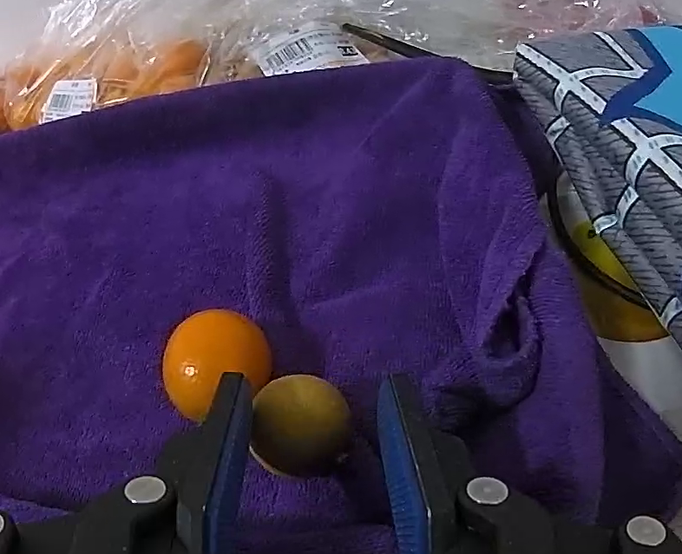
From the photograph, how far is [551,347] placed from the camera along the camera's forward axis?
121 mm

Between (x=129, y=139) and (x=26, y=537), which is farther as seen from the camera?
(x=129, y=139)

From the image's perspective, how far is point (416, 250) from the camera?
0.187m

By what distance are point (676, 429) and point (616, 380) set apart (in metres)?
0.026

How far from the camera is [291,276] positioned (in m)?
0.193

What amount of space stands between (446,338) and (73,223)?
0.616 ft

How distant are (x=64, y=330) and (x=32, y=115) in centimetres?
21.5

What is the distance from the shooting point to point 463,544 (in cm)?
7.2

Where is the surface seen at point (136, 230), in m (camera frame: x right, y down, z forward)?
(-0.091, -0.021, 0.227)

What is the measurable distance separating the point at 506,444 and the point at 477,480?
45mm

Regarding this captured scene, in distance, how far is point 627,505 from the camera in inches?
4.45

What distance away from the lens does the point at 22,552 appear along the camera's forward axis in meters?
0.063

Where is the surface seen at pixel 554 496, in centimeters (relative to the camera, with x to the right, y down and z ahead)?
(4.4, 4.6, 9.8)

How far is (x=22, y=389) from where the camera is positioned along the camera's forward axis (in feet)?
0.564

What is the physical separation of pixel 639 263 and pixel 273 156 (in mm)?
165

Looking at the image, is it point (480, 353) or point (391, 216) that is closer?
point (480, 353)

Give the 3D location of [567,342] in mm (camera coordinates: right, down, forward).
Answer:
(54, 16, 119)

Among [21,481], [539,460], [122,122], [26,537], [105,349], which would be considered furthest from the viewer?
[122,122]

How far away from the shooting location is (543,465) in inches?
4.14

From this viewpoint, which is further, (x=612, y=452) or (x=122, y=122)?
(x=122, y=122)

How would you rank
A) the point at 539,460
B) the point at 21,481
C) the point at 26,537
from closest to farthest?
1. the point at 26,537
2. the point at 539,460
3. the point at 21,481

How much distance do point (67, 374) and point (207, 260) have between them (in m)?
0.071

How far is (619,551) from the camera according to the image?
2.50 inches
